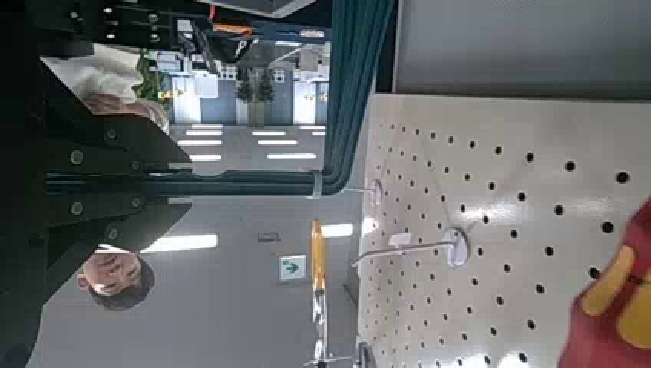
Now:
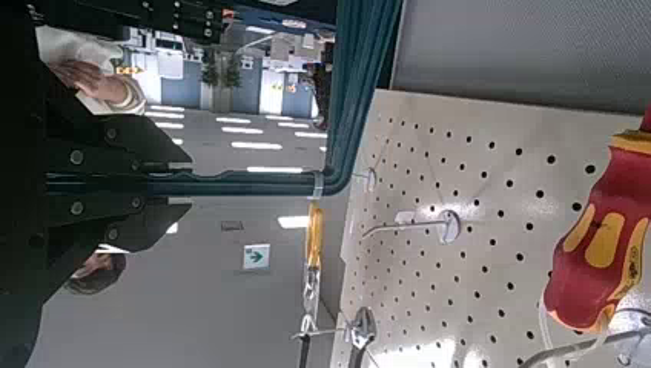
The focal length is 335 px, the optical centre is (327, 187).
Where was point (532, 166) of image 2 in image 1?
[546, 175]
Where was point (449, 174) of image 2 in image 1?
[454, 185]
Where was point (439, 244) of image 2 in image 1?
[449, 268]
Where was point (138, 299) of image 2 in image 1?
[182, 313]
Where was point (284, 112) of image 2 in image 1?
[318, 121]
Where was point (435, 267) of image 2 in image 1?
[446, 294]
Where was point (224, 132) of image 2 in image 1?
[260, 145]
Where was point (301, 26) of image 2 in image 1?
[319, 35]
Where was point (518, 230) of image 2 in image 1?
[535, 255]
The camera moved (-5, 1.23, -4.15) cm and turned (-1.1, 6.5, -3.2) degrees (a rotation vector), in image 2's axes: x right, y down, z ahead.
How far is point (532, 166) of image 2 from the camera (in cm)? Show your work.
Match in image 1: (546, 175)
Lens distortion: small
Corrected for the turn = (546, 175) rotated by (1.1, -6.5, 3.2) degrees = (496, 180)
Parallax in x = 496 − 532 = -36 px
Pixels from centre = 496 − 327 = 169 px
Depth = (focal length × move right − pixels from centre × move ahead) / parallax = (335 × (-5) − 169 × (-4.15)) / (-36) = (-1675 − (-701.35)) / (-36) = -973.65 / (-36) = 27.0 cm
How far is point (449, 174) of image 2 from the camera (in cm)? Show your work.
Match in image 1: (454, 185)
Lens distortion: small
Corrected for the turn = (454, 185) rotated by (1.1, -6.5, 3.2) degrees = (412, 185)
Parallax in x = 412 − 449 = -37 px
Pixels from centre = 412 − 327 = 85 px
Depth = (focal length × move right − pixels from centre × move ahead) / parallax = (335 × (-5) − 85 × (-4.15)) / (-37) = (-1675 − (-352.75)) / (-37) = -1322.25 / (-37) = 35.7 cm
